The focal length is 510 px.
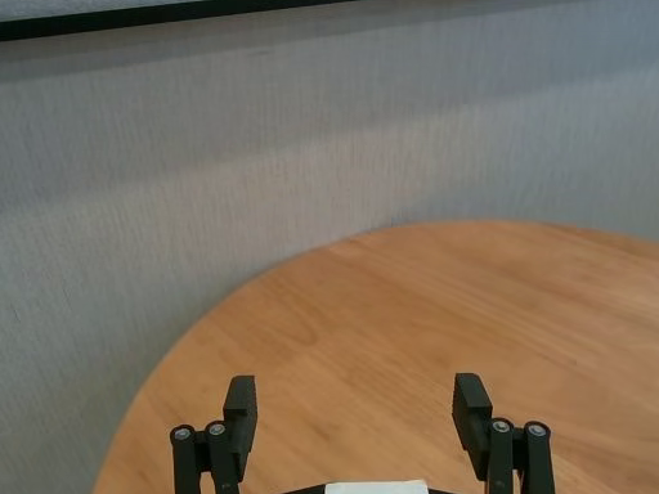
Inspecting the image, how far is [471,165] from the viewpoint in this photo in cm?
61.0

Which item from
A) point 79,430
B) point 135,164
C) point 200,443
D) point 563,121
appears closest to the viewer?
point 200,443

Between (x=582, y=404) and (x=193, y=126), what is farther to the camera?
(x=193, y=126)

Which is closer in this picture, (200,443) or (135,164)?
(200,443)

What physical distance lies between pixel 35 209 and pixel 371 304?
0.936ft

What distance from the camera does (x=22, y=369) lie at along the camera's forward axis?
0.435 meters

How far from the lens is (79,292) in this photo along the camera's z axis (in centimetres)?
43.0

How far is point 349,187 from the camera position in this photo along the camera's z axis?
0.530 metres

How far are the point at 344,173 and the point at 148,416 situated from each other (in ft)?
0.959

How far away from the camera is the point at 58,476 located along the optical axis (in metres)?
0.504

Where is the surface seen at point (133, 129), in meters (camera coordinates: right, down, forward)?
(-0.154, -0.092, 0.393)

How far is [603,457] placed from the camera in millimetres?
314

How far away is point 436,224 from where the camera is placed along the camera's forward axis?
0.574m

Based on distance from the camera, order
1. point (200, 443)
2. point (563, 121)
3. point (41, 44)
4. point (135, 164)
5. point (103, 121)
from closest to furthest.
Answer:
point (200, 443) < point (41, 44) < point (103, 121) < point (135, 164) < point (563, 121)

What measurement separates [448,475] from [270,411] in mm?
127

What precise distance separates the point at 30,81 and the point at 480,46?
0.423m

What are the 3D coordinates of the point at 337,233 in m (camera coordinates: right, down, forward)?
(0.009, -0.015, 0.550)

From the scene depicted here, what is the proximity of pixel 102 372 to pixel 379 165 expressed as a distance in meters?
0.345

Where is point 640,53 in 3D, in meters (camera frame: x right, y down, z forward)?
(0.416, -0.260, 0.678)

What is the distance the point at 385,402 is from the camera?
36.0 centimetres

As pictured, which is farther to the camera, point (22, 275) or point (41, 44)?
point (22, 275)

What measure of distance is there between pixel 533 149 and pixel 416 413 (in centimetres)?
44.1

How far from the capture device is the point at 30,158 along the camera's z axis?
0.365 m
